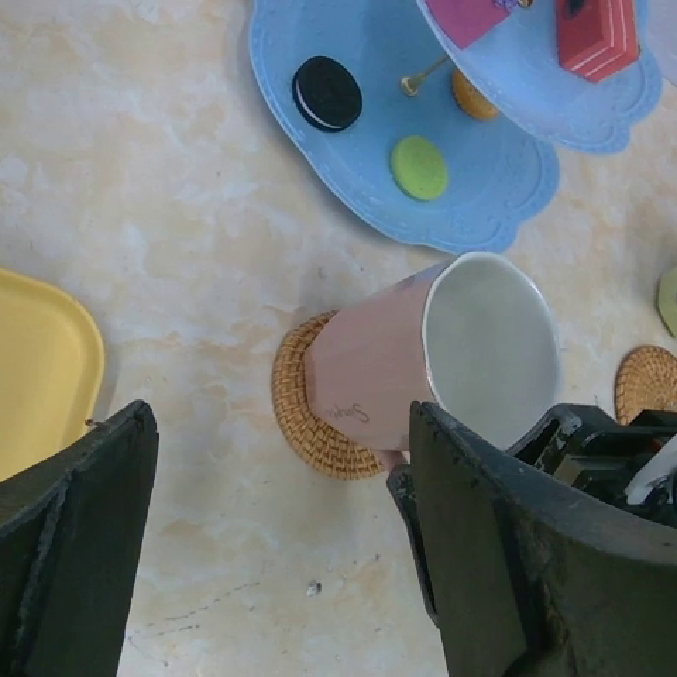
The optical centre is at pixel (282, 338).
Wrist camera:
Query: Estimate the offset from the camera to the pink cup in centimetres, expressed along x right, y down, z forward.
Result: (3.9, 1.6, 26.1)
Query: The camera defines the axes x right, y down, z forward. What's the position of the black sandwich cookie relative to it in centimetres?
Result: (2.8, -15.0, 37.6)
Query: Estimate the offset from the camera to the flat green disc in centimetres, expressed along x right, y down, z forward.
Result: (9.1, -11.3, 40.3)
